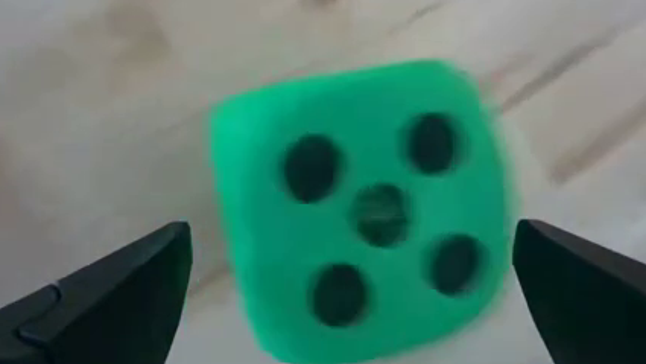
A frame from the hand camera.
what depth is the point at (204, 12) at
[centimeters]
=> It's roughly 19.0 centimeters from the lens.
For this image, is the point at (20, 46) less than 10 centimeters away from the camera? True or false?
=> False.
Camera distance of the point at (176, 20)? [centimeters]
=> Around 18.9 centimeters.
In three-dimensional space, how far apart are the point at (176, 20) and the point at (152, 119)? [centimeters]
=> About 4.0 centimeters apart.
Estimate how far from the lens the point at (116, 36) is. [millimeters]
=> About 185 millimeters from the camera.
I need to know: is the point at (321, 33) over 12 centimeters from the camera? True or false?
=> True.
